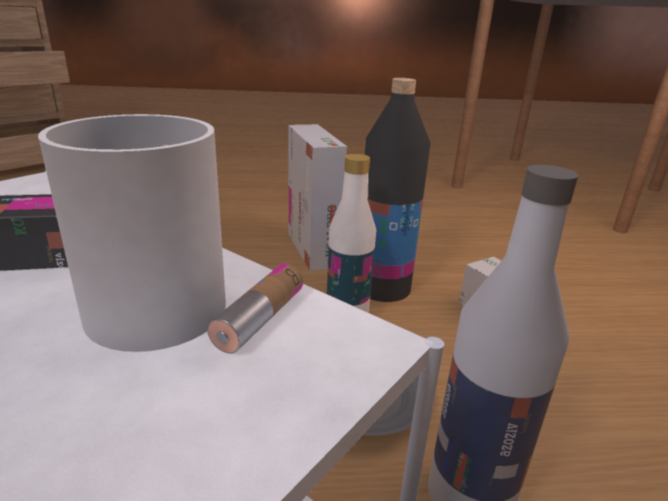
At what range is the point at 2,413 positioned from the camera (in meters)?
0.210

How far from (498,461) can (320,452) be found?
0.221m

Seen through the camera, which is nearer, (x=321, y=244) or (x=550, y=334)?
(x=550, y=334)

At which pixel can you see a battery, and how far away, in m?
(254, 308), 0.259 m

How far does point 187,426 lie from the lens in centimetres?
20.8

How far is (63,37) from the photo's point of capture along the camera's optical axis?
2.321 meters

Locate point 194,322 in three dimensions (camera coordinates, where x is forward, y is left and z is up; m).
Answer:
(0.260, 0.076, -0.039)

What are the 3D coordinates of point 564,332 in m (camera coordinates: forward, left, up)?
(0.326, -0.157, -0.056)

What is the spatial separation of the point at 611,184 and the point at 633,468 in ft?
3.356

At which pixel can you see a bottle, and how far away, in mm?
(507, 355), 320 mm

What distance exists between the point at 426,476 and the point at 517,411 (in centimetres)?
15.2

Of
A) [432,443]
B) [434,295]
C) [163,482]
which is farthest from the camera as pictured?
[434,295]

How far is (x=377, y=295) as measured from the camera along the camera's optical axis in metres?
0.712

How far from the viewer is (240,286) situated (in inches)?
12.38

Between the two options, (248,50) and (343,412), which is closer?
(343,412)

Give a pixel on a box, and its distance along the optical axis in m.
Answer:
(313, 190), 0.728 m

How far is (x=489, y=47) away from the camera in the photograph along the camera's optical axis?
2.490m

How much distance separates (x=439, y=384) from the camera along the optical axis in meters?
0.560

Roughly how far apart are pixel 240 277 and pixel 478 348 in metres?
0.172

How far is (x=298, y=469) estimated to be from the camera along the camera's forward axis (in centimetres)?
19.1
